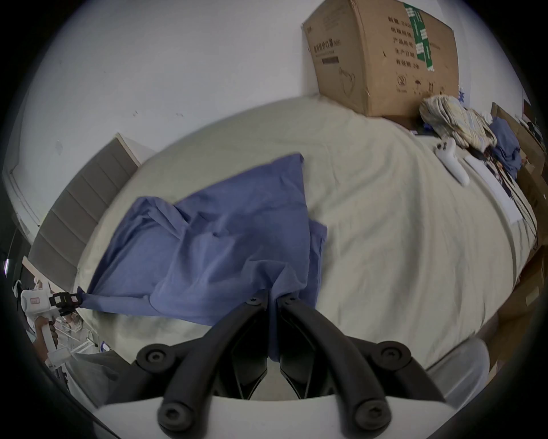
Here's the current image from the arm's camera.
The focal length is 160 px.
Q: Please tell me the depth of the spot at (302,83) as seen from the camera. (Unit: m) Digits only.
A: 0.792
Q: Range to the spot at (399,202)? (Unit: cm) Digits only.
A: 23.9
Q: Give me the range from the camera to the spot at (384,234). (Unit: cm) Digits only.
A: 21.5
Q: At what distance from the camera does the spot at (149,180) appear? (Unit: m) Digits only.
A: 0.628
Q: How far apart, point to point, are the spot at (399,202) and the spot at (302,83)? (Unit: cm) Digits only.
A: 100.6
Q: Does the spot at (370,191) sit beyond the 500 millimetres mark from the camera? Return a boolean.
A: false
